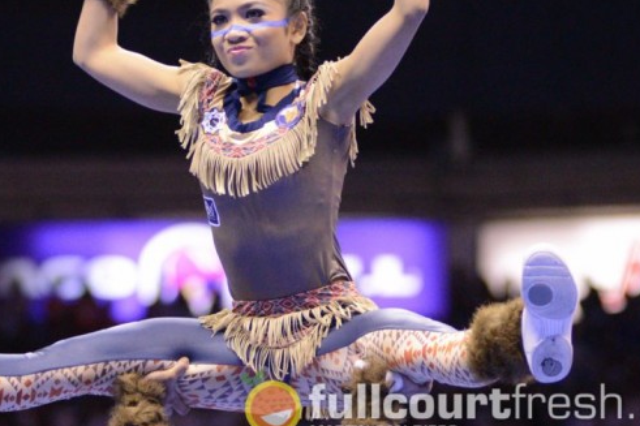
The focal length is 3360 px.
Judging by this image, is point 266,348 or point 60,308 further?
point 60,308

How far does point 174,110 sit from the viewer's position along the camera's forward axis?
8.63 m

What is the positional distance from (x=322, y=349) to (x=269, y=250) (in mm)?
284

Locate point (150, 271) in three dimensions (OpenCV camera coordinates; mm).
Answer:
(-1368, 474, 27099)

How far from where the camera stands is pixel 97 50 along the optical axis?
8.40 meters

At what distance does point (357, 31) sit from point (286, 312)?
1483 centimetres

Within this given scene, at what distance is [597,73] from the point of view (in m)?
23.5

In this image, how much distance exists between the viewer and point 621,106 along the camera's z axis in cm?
2385

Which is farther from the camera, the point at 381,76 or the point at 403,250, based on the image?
the point at 403,250

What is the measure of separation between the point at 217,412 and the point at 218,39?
12.8m

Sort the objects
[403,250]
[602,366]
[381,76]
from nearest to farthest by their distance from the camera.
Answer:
1. [381,76]
2. [602,366]
3. [403,250]

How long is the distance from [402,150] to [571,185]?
4.70 feet

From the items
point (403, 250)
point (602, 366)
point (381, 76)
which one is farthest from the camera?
point (403, 250)

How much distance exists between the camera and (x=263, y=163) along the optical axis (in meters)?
7.76

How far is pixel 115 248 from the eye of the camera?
2732 cm

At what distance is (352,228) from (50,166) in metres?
2.55

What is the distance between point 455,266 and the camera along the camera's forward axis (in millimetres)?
25766

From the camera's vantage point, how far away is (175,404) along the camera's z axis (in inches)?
316

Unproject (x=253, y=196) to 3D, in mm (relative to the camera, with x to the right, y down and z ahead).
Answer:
(-154, -39, 7796)

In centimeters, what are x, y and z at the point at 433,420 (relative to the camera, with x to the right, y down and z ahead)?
(62, 113, 1843)

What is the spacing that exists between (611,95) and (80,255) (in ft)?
18.3

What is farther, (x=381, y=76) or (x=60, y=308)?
(x=60, y=308)

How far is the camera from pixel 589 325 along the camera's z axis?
73.2 ft
